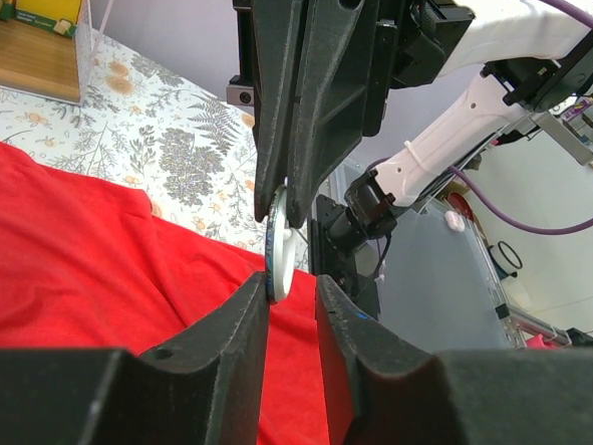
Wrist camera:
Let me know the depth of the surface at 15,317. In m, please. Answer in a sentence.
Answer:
The camera is separated from the surface at 15,317 by 0.33 metres.
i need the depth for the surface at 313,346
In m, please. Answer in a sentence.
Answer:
The surface at 313,346 appears at a camera distance of 0.50 metres.
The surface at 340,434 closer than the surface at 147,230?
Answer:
yes
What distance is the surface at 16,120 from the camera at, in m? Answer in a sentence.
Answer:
The surface at 16,120 lies at roughly 0.46 metres from the camera.
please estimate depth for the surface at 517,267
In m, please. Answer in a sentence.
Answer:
From the viewpoint of this photo, the surface at 517,267 is 2.30 metres away.
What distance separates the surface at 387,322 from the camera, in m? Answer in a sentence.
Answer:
Measured from the camera, the surface at 387,322 is 0.63 metres away.
